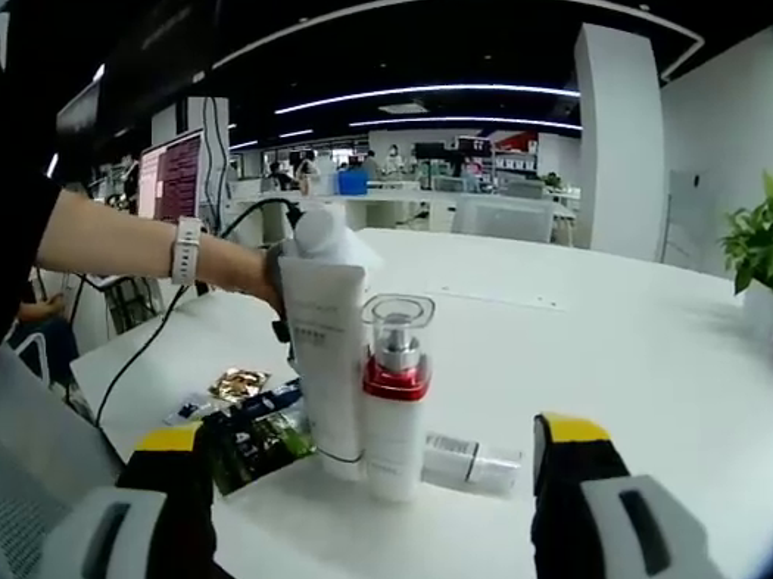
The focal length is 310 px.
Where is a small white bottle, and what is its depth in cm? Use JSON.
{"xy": [396, 373], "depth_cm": 16.5}
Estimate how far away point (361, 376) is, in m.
0.181
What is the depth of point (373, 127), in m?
4.983
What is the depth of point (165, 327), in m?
0.483
